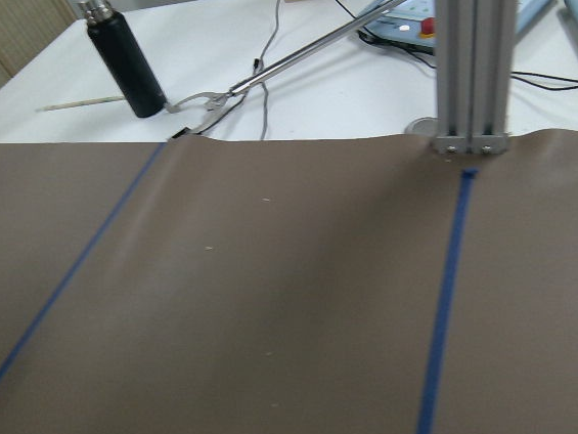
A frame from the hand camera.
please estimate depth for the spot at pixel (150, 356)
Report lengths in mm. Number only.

422

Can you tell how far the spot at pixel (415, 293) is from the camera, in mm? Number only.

392

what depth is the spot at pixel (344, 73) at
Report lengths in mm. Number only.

829

